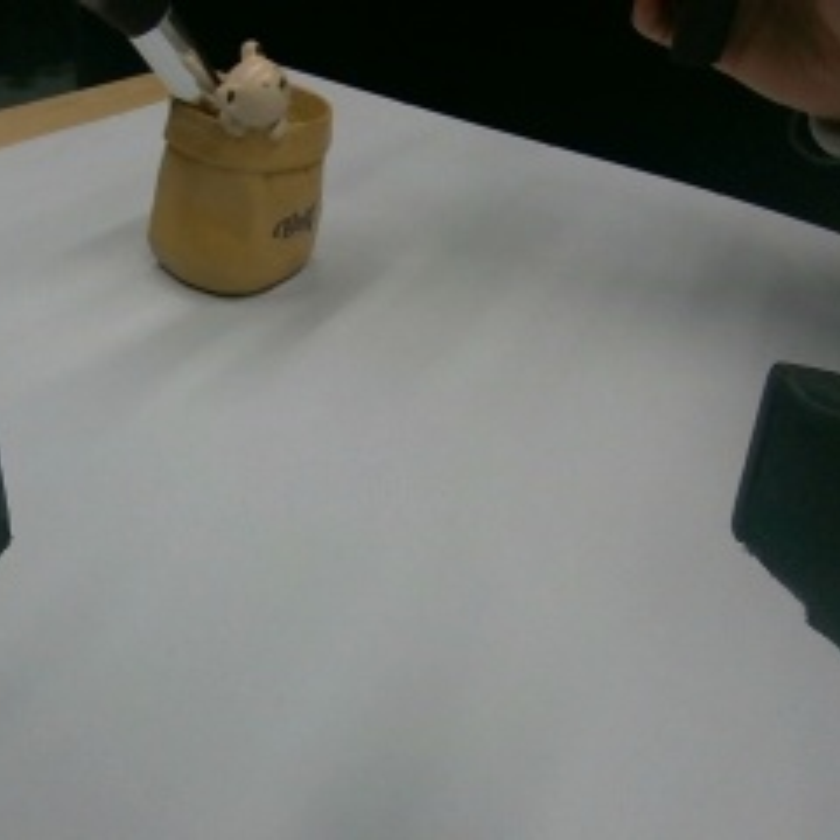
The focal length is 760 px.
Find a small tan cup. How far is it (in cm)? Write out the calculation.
Pixel: (236, 211)
Edge pixels: (160, 177), (319, 200)
Apparent size = sqrt((319 - 160)^2 + (200 - 177)^2) = 161 px
Physical size: about 7.3 cm
Distance = focal length * physical size / apparent size = 760 * 7.3 / 161 = 34.5 cm
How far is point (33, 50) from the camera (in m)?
2.066
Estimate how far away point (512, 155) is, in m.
0.569
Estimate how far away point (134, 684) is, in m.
0.197
